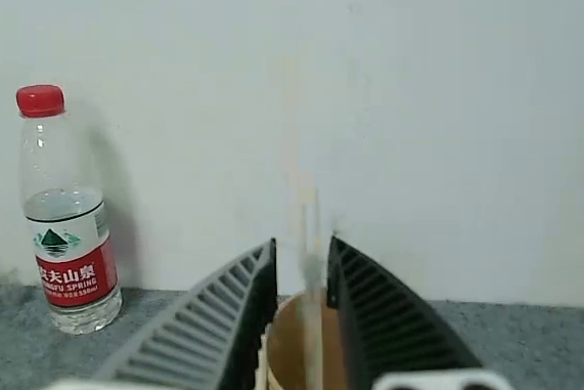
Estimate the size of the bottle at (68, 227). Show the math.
Physical size: about 21.5 cm
Edge pixels: (37, 85), (91, 331)
Size in pixels = sqrt((91 - 37)^2 + (331 - 85)^2) = 252 px
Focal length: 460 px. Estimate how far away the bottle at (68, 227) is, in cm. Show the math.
Depth = focal length * physical size / size in pixels = 460 * 21.5 / 252 = 39.2 cm
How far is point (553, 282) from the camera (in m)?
0.483
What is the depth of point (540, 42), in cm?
37.4
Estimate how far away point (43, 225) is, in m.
0.365
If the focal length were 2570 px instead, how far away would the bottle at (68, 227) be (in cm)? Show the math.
Depth = focal length * physical size / size in pixels = 2570 * 21.5 / 252 = 219.3 cm
